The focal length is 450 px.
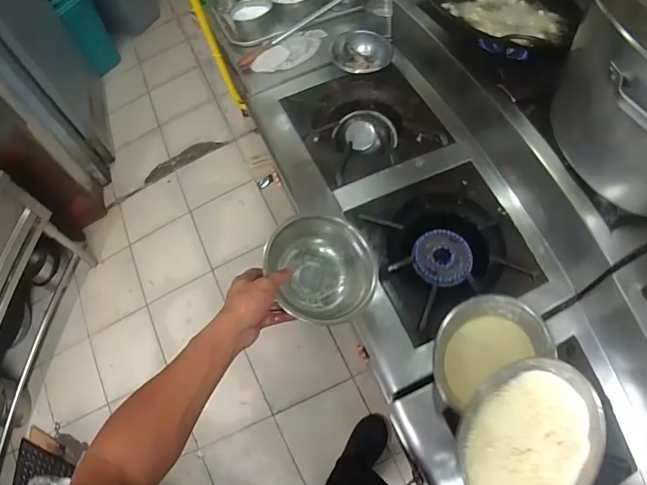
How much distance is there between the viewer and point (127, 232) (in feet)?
6.13

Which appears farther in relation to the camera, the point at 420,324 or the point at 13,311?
the point at 13,311

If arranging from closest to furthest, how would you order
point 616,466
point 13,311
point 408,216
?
point 616,466
point 408,216
point 13,311

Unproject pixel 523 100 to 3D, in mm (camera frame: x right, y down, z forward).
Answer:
(383, -287, 777)

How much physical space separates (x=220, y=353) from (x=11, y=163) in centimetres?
149.5

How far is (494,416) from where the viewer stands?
1.551 ft

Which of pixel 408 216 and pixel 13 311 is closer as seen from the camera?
pixel 408 216

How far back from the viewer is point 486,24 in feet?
2.49

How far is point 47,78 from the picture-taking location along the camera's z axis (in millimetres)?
1547

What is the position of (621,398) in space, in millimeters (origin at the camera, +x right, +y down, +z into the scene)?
(565, 272, 665)

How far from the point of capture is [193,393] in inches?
17.35

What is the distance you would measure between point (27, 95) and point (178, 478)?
157.6 centimetres

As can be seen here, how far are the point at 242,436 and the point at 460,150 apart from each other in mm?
1145

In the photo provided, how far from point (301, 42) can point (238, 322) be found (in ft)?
2.73

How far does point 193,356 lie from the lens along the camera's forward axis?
475 mm

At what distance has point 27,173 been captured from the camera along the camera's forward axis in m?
1.49

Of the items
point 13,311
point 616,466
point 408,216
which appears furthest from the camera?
point 13,311

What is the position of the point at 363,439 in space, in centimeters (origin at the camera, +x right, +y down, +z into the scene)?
(12.7, 61.2, 129.4)

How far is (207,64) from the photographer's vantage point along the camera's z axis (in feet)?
7.28

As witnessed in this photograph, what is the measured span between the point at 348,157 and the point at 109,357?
131.0 cm

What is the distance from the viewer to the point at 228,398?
56.89 inches

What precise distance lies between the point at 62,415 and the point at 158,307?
0.65 meters
